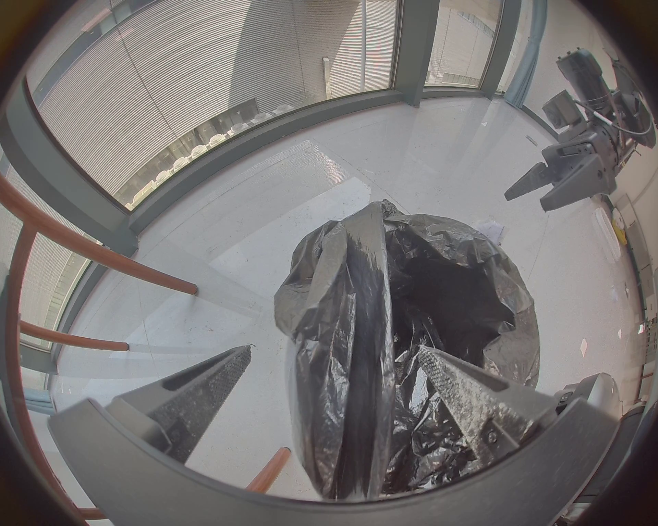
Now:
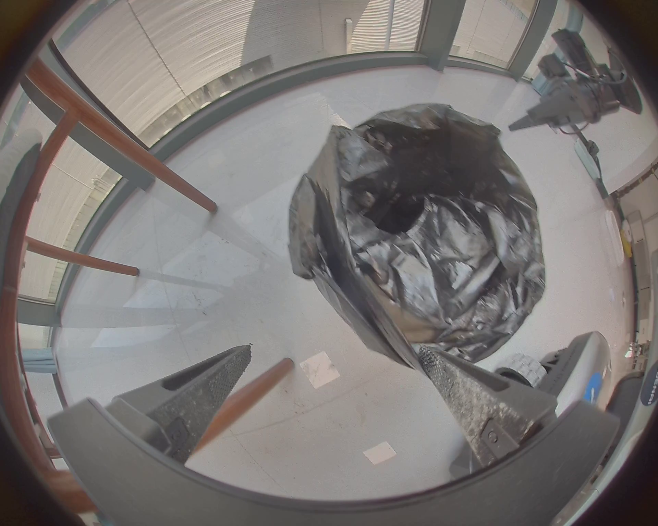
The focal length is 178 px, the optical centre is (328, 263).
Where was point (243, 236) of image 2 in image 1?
[225, 325]
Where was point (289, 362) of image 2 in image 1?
[286, 452]
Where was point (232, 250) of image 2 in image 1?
[216, 340]
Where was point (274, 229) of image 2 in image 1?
[256, 319]
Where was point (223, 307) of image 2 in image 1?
hidden
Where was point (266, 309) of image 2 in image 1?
[255, 402]
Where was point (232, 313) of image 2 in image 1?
[223, 404]
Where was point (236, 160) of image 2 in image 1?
[213, 235]
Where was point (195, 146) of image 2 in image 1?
[174, 214]
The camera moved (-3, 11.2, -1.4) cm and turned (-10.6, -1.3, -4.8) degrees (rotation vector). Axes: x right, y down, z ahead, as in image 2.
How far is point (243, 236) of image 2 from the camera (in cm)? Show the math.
Same point in image 1: (225, 325)
Lens distortion: too large to triangulate
Estimated depth ~ 37.8 cm
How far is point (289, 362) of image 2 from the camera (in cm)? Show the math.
Same point in image 1: (286, 452)
Lens distortion: too large to triangulate
Estimated depth ~ 30.6 cm
